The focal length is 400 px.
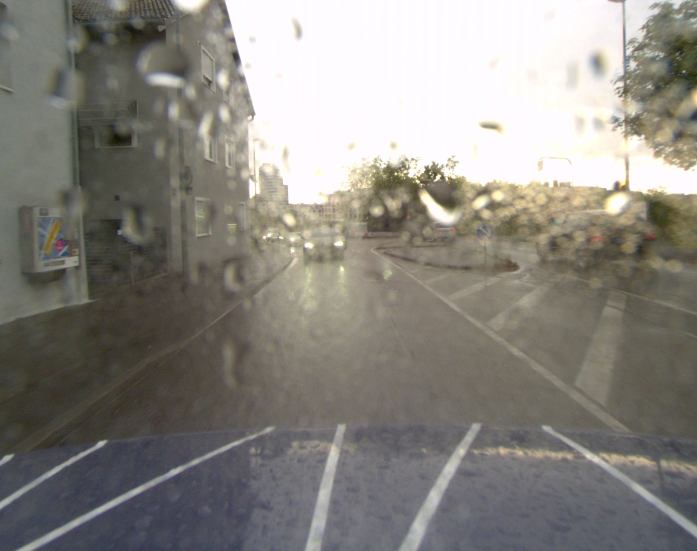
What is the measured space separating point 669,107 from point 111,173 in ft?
52.6

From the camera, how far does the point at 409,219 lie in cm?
5568

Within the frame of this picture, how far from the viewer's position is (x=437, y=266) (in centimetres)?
1305

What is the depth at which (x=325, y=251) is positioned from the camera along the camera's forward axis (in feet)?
58.5

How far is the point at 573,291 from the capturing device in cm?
865

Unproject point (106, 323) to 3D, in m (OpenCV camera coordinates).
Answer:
(-4.02, 0.77, 6.70)

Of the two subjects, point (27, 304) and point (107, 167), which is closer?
point (27, 304)

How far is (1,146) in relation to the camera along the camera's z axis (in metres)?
5.59

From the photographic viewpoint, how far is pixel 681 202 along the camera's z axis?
69.8 ft

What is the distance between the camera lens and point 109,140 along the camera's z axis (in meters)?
11.1

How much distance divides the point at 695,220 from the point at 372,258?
16717mm

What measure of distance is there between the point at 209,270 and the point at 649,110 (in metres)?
14.3

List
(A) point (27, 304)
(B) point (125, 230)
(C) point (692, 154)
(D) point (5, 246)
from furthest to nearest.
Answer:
(C) point (692, 154) > (B) point (125, 230) > (A) point (27, 304) > (D) point (5, 246)

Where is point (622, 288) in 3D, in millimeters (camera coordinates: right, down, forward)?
(6002, 223, 8980)

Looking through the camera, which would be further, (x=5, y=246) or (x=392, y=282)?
(x=392, y=282)

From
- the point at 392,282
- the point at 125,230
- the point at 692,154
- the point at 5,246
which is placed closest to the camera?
the point at 5,246

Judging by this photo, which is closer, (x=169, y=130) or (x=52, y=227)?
(x=52, y=227)

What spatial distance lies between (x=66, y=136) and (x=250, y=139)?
13620mm

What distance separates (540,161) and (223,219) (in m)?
27.5

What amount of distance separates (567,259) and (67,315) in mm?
12445

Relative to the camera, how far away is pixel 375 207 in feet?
210

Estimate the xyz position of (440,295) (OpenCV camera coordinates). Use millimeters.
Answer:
(1952, 395, 8751)

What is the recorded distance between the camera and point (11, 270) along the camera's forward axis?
5.95m
